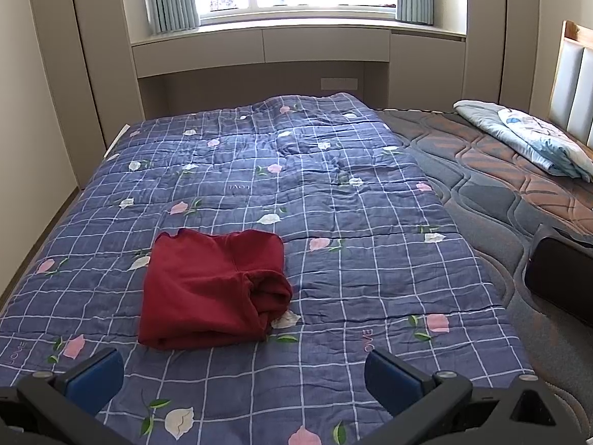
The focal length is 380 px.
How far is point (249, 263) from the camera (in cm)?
66.2
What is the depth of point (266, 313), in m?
0.571
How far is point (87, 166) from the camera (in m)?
2.137
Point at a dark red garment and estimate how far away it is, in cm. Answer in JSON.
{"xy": [210, 289], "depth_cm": 59.7}
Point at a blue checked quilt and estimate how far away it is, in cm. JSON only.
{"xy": [380, 268], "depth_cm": 64.8}
